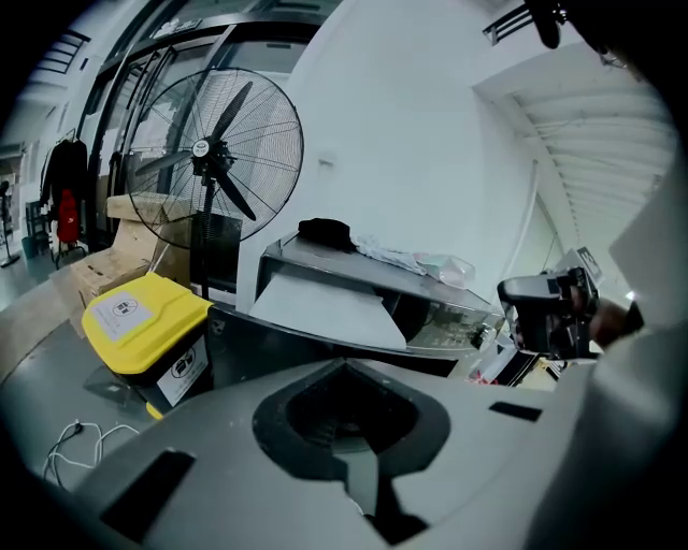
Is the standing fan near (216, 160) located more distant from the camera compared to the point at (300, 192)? No
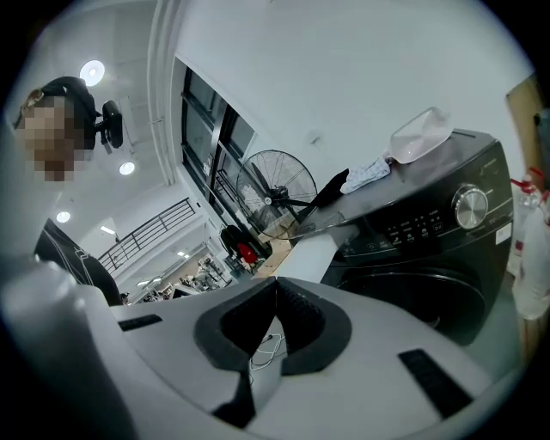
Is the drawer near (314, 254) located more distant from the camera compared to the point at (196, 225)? No
